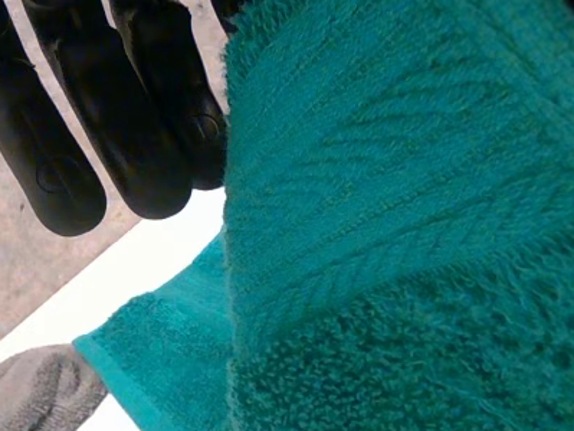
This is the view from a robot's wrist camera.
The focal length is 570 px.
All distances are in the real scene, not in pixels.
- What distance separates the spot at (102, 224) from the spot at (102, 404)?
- 0.35 m
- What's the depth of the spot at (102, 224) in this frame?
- 0.64 m
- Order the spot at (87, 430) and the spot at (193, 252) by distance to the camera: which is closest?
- the spot at (87, 430)
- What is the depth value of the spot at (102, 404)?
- 0.33 m
